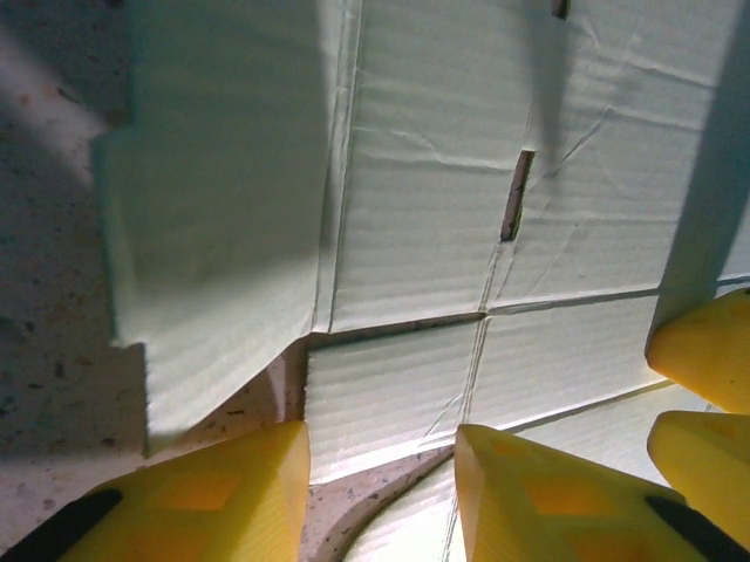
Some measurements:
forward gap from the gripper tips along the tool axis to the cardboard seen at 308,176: 0.8 centimetres
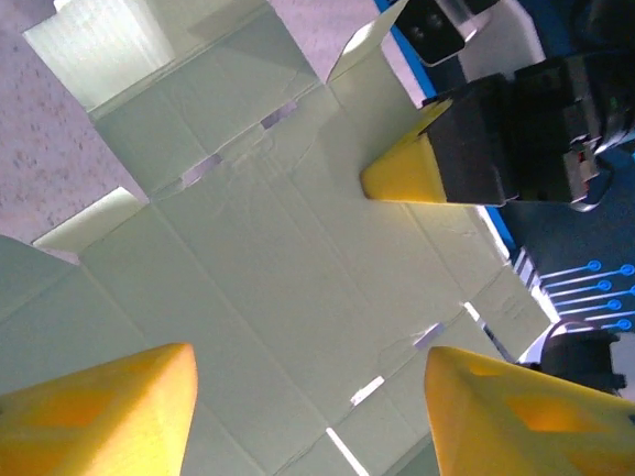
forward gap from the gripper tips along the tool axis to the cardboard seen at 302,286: 10.0 centimetres
